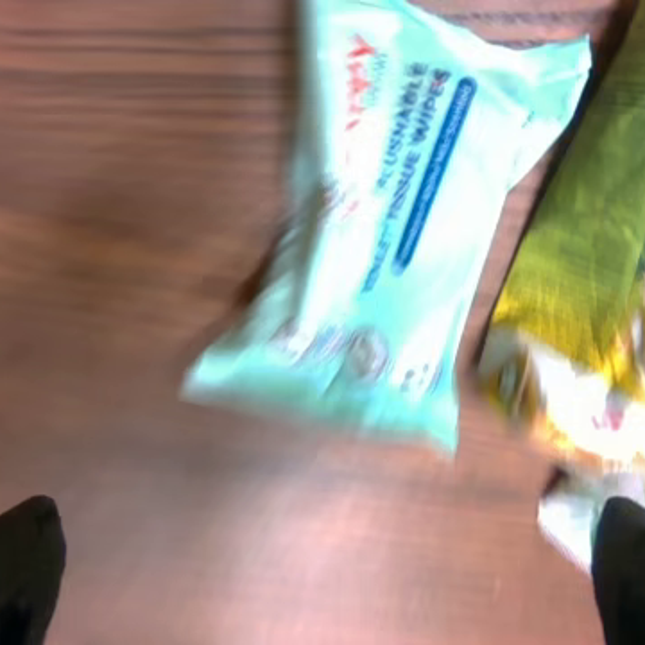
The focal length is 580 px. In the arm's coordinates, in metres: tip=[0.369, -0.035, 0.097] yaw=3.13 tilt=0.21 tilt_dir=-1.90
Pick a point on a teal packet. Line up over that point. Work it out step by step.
Teal packet: at (438, 108)
Where the gripper would land: (299, 378)
Error right in the image ≈ 0.034 m
Error up in the image ≈ 0.072 m
Image right, in the arm's axes = (cos(yaw), sin(yaw)) = (cos(3.13), sin(3.13)) = (-1.000, 0.012)
Image up, in the arm's axes = (-sin(yaw), cos(yaw)) = (-0.012, -1.000)
Move = error right × image right + error up × image up = 0.034 × (-1.000, 0.012) + 0.072 × (-0.012, -1.000) = (-0.035, -0.072) m
New position = tip + move = (0.369, -0.035) + (-0.035, -0.072) = (0.334, -0.107) m
Distance to move = √((-0.035)² + (-0.072)²) = 0.080 m
Lined up before the move (within 0.02 m)? 0.080 ≥ 0.02, so no
